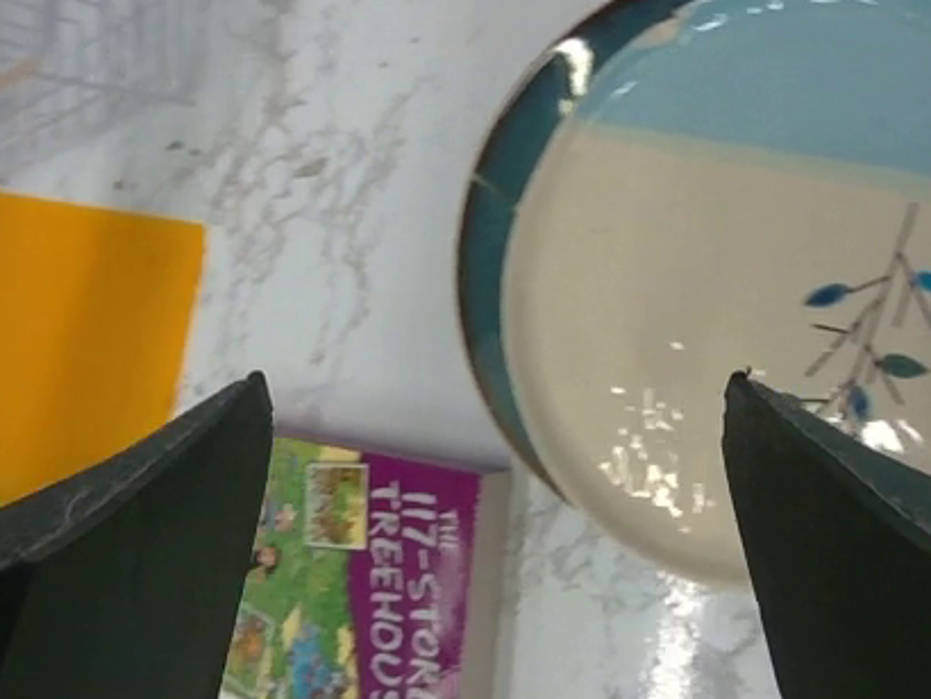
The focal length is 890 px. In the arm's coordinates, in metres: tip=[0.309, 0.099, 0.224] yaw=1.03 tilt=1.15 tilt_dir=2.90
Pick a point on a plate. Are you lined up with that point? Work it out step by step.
Plate: pixel (825, 184)
Spot straight below the gripper: (816, 428)
Error right in the image ~ 0.021 m
Error up in the image ~ 0.076 m
Image right, in the arm's axes = (cos(yaw), sin(yaw)) = (cos(1.03), sin(1.03)) = (0.515, 0.857)
Image up, in the arm's axes = (-sin(yaw), cos(yaw)) = (-0.857, 0.515)
Move = error right * image right + error up * image up = 0.021 * (0.515, 0.857) + 0.076 * (-0.857, 0.515) = (-0.054, 0.057) m
New position = tip + move = (0.309, 0.099) + (-0.054, 0.057) = (0.255, 0.156) m
Length of the move = sqrt((-0.054)**2 + 0.057**2) = 0.079 m
Lined up (within 0.02 m)? 0.079 >= 0.02, so no
